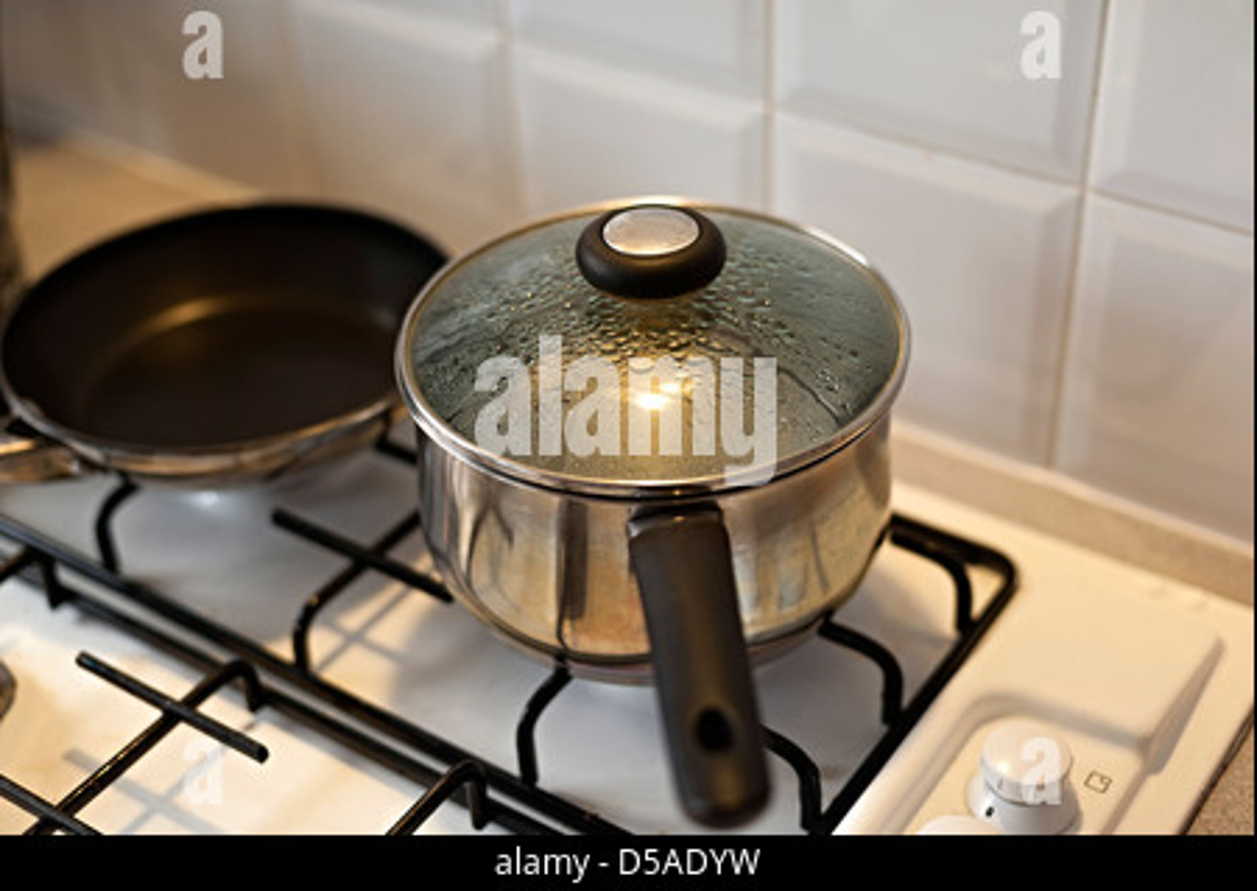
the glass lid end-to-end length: 17.6 cm.
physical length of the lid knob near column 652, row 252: 5.1 cm.
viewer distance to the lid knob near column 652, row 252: 85.0 cm.
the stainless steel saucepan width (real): 16.8 cm.
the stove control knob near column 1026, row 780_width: 4.1 cm.
